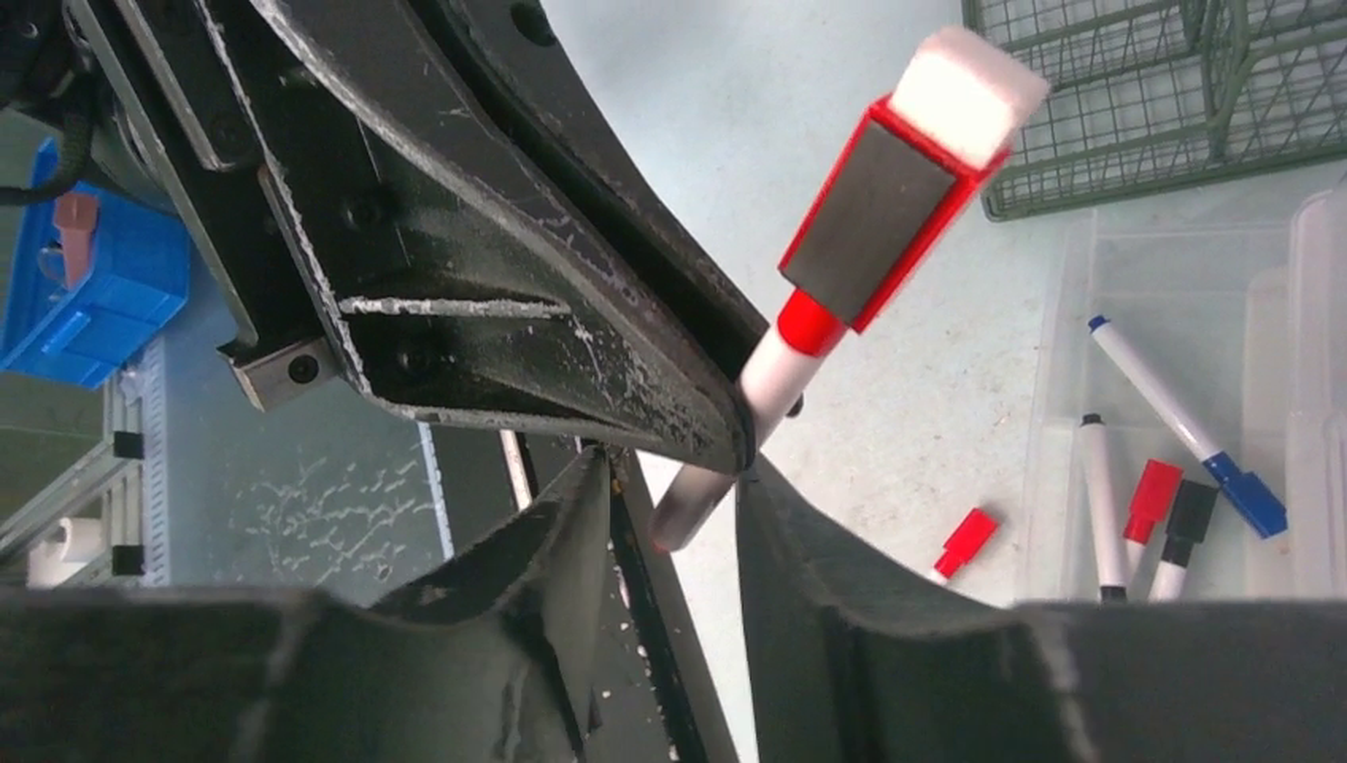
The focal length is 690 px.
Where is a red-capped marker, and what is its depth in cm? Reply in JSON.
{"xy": [1161, 476], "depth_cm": 27.0}
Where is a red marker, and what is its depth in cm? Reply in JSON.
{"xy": [923, 151], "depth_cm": 6.8}
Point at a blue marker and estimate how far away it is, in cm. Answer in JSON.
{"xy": [1246, 491], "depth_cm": 25.5}
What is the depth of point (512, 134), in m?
0.114
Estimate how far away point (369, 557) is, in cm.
50.2
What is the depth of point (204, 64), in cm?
10.7
